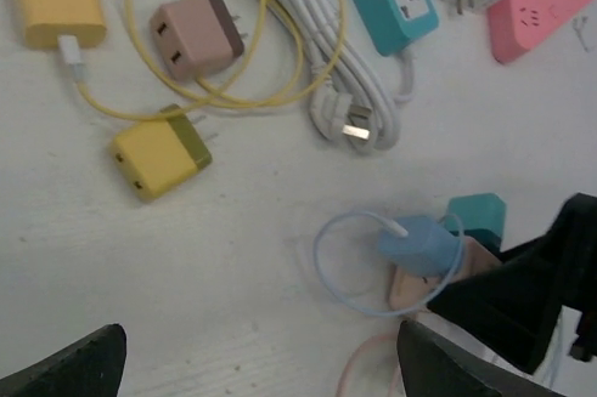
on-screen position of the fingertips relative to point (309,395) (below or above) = above
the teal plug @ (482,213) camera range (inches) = 13.9
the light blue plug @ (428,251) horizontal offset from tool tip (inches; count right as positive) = +3.8
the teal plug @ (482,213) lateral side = right
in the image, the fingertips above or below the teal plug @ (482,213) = below
